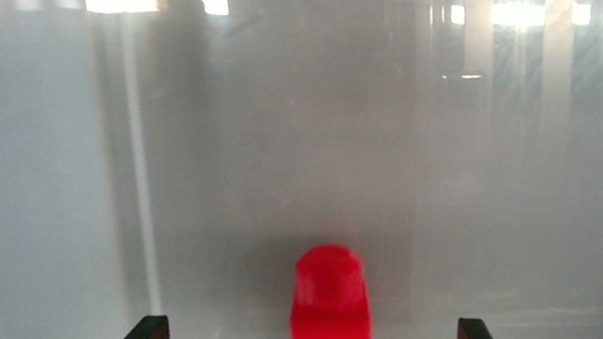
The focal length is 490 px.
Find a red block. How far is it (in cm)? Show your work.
Position in the image: (331, 324)
Edges: (289, 324), (370, 321)
Size in the image = √((370 - 289)² + (324 - 321)²) = 81 px
Real size ≈ 3.1 cm
Distance from the camera = focal length · real size / size in the image = 490 · 3.1 / 81 = 18.8 cm
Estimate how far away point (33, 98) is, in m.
0.198
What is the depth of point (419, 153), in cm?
20.7
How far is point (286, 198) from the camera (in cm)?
21.1
